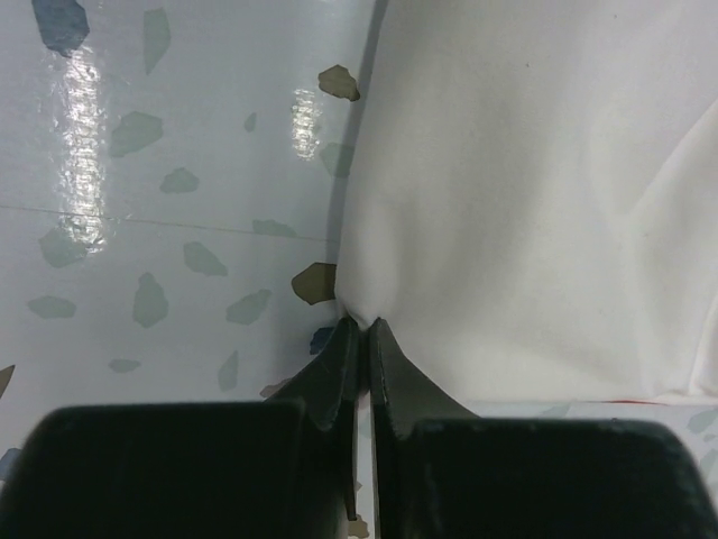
the surface at (35, 55) distance to camera:
4 inches
deeper object, the surface at (574, 370) vs the surface at (342, 212):
The surface at (574, 370)
camera range to the surface at (16, 310):
5 inches
the surface at (199, 204) depth from viewpoint:
5 inches
depth of the surface at (85, 69):
4 inches
est. distance the surface at (342, 212) to the surface at (574, 370):
5 inches
sensor-to-surface at (53, 136) distance:
4 inches
the surface at (35, 55) → the surface at (16, 310) length:
3 inches
